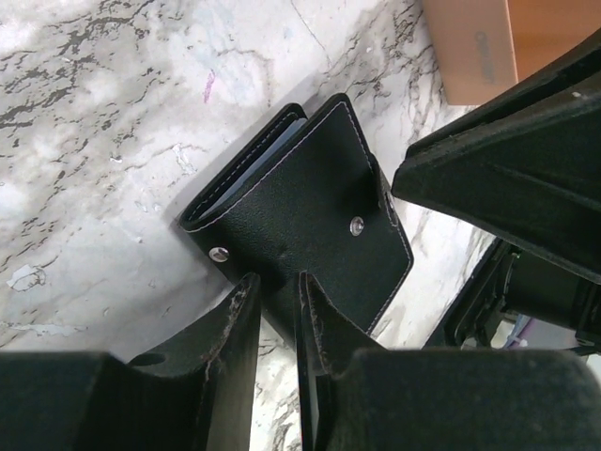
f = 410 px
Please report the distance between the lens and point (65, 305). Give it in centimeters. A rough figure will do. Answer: Its depth is about 12 cm.
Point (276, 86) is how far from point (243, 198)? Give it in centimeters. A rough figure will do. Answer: About 5 cm.
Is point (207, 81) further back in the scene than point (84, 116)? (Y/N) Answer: Y
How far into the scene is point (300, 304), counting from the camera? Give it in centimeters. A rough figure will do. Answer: Estimated at 12 cm.
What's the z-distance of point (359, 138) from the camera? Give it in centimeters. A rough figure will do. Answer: The depth is 17 cm.
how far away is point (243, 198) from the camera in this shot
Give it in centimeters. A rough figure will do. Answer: About 14 cm.
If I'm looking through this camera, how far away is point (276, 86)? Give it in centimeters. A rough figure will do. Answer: Approximately 16 cm.
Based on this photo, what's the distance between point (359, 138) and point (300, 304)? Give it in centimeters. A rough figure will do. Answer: Close to 9 cm.
